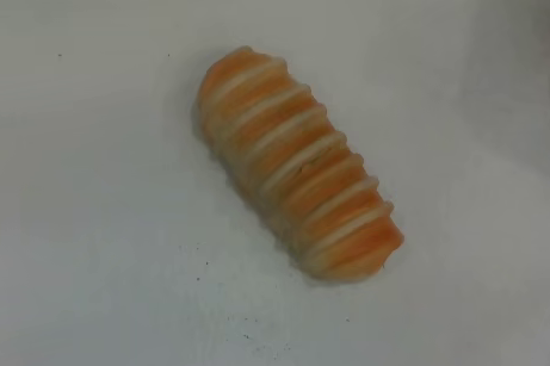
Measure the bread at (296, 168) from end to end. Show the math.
True size ≈ 14.5 cm
Edge pixels: (218, 62), (373, 272)
Apparent size = sqrt((373 - 218)^2 + (272 - 62)^2) = 261 px
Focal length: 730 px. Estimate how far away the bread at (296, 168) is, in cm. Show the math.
Depth = focal length * true size / apparent size = 730 * 14.5 / 261 = 40.6 cm
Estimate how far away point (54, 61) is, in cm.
42.8
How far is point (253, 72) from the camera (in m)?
0.404
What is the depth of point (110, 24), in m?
0.437
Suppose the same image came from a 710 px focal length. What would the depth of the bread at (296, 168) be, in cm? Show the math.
Depth = focal length * true size / apparent size = 710 * 14.5 / 261 = 39.4 cm
